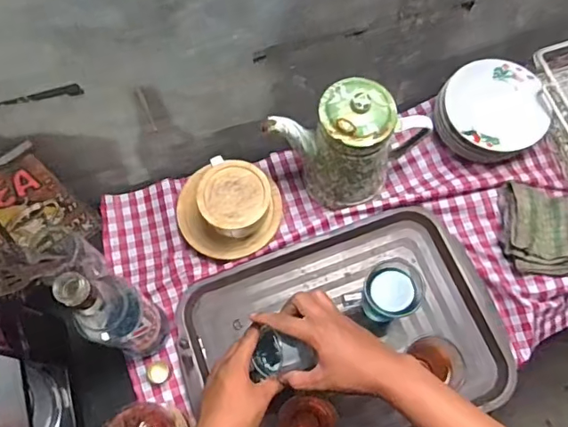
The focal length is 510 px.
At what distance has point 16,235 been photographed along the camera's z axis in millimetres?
697

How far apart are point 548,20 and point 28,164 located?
2.473 ft

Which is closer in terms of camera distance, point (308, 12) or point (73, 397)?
point (308, 12)

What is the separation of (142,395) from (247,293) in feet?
0.662

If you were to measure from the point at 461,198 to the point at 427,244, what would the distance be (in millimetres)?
90

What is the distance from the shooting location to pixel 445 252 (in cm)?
76.6

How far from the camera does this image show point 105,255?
2.537 ft

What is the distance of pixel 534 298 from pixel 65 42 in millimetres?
681

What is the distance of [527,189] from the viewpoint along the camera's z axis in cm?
75.6

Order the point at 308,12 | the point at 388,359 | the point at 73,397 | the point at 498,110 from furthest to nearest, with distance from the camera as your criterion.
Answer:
the point at 498,110 > the point at 73,397 > the point at 308,12 > the point at 388,359

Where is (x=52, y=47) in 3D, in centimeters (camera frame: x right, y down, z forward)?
(-23.5, -16.9, 51.6)

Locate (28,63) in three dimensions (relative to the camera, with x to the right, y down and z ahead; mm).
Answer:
(-266, -155, 526)

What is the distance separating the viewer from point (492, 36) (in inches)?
29.77

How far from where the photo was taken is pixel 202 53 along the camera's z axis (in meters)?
0.600

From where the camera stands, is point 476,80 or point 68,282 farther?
point 476,80

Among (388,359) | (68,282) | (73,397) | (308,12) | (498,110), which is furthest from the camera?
(498,110)

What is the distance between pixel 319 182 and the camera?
2.506ft

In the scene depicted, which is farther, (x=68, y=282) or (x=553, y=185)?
(x=553, y=185)

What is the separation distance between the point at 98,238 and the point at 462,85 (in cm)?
59.4

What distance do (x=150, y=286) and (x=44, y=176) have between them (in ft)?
0.710

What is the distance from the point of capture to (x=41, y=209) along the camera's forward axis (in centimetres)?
69.7

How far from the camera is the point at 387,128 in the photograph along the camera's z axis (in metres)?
0.637

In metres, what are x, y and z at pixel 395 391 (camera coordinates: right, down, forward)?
(0.111, 0.177, 0.516)
